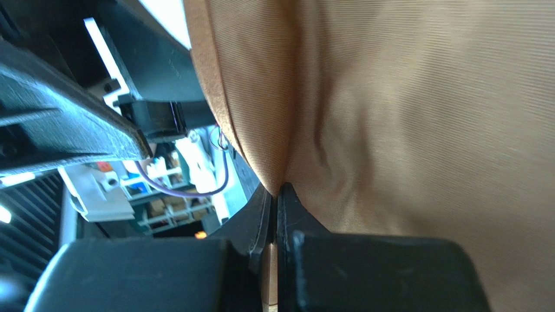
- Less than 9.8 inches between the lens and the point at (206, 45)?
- Yes.
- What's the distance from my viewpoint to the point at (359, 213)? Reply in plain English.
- The camera sees the point at (359, 213) at a depth of 5.5 inches.
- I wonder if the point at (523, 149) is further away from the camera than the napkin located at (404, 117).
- No.
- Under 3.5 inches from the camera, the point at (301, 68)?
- No.
